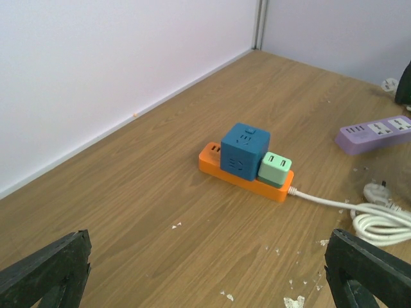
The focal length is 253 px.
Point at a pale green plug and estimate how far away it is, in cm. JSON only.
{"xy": [274, 169], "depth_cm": 37.4}
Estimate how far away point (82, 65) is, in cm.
44.8
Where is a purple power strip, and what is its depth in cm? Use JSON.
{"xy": [376, 133], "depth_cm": 47.5}
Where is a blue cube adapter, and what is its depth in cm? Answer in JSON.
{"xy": [244, 150], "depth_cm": 36.7}
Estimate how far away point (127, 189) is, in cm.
42.9
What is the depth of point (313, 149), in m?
0.493
